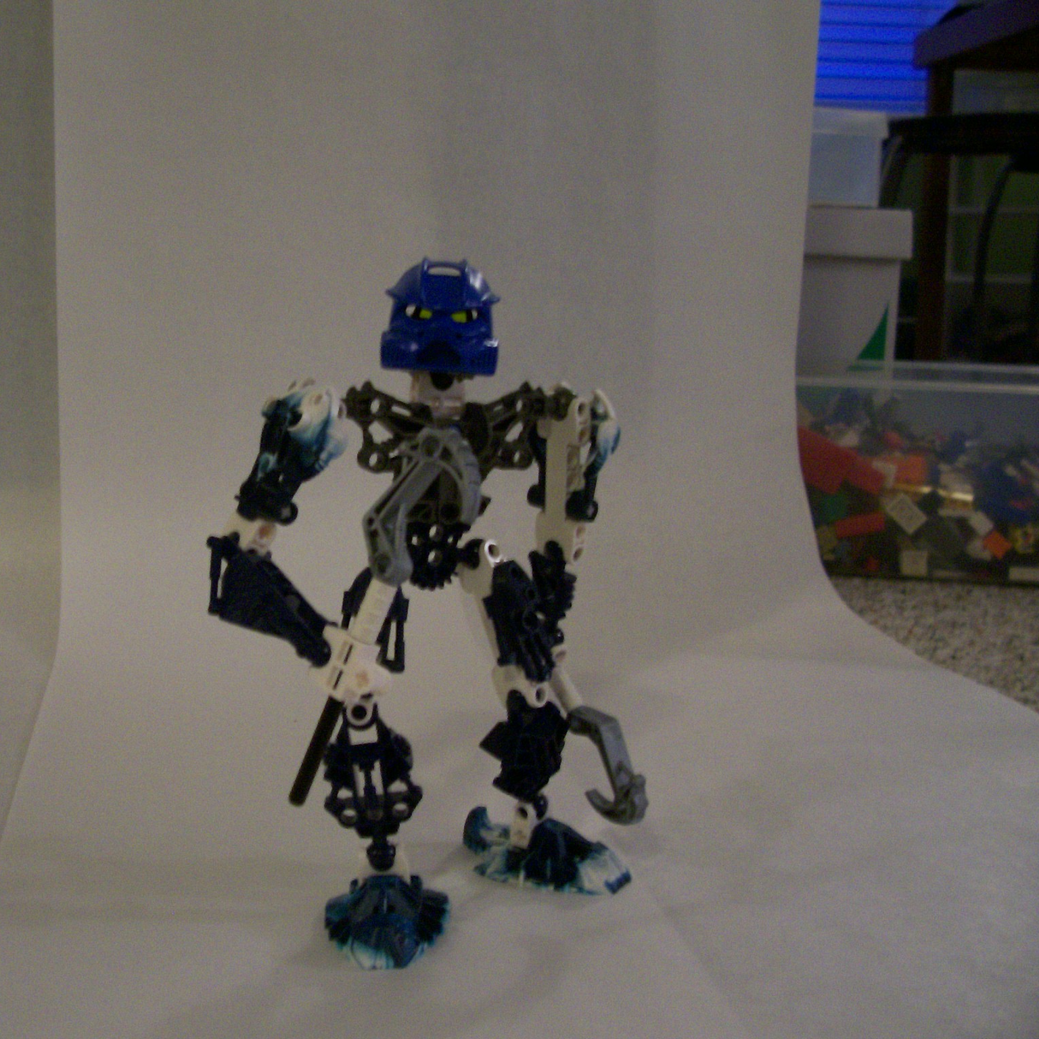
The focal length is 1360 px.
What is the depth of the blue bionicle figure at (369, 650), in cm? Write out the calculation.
Endpoints: (422, 258), (422, 953)
True span ~ 21.0 cm
Span in the image = 953 - 258 = 695 px
Distance from the camera = focal length * true span / span in the image = 1360 * 21.0 / 695 = 41.1 cm
